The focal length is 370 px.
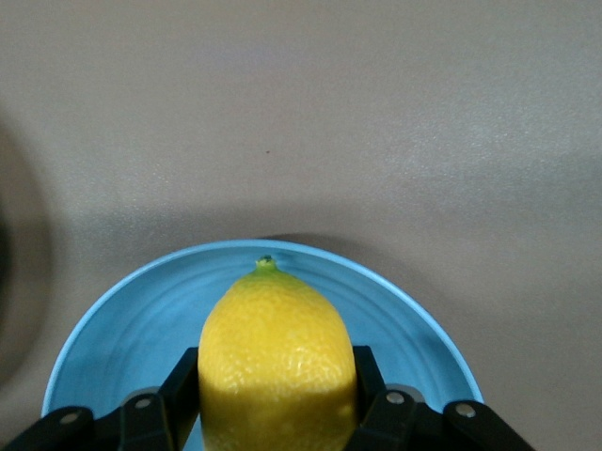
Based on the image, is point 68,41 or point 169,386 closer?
point 169,386

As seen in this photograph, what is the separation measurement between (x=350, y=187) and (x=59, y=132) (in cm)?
14.5

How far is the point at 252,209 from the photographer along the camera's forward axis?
0.172 meters

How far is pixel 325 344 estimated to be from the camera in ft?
0.402

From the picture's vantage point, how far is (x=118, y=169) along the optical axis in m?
0.177

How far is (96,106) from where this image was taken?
17.5cm

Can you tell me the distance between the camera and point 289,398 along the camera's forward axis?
11.4 cm

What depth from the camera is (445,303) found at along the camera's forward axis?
168mm

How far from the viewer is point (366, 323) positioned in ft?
0.533

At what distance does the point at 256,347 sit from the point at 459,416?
0.208 ft

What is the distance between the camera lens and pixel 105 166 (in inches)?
6.97

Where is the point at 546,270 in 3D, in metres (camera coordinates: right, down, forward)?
(0.110, 0.020, 0.163)

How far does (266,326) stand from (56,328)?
0.437ft

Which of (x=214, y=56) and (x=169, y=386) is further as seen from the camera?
(x=214, y=56)

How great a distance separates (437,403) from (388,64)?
152mm

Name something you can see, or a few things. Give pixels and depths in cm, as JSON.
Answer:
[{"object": "lemon", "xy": [276, 363], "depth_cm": 11.7}]

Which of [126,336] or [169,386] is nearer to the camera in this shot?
[169,386]

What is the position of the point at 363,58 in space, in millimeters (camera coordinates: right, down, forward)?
(27, -75, 162)
